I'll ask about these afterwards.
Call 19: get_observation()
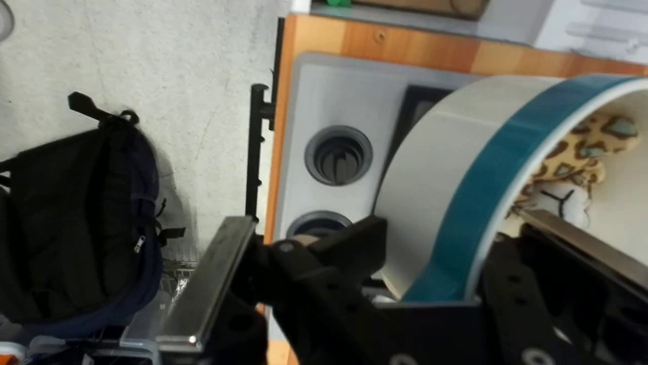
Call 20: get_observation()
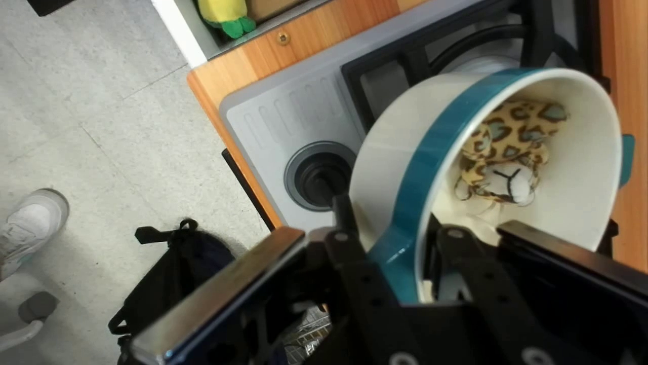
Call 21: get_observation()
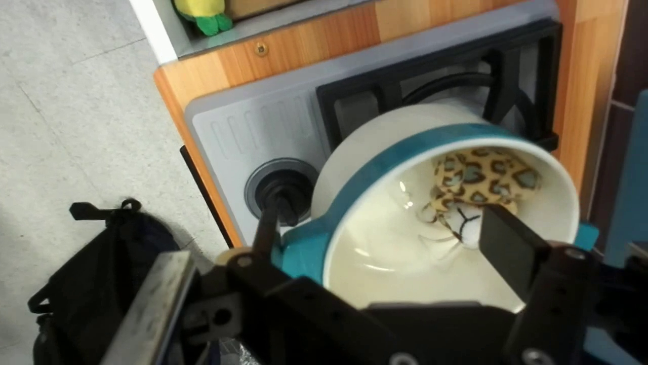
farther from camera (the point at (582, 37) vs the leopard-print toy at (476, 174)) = the point at (582, 37)
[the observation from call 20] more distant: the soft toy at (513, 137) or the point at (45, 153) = the point at (45, 153)
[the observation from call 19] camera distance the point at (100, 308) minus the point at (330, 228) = 41.8 cm
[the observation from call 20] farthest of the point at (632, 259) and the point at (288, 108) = the point at (632, 259)
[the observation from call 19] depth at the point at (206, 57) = 73.2 cm
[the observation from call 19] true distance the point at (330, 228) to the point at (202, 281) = 19.3 cm
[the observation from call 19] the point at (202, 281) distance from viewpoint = 10.2 cm
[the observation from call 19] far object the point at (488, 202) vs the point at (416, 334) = the point at (488, 202)
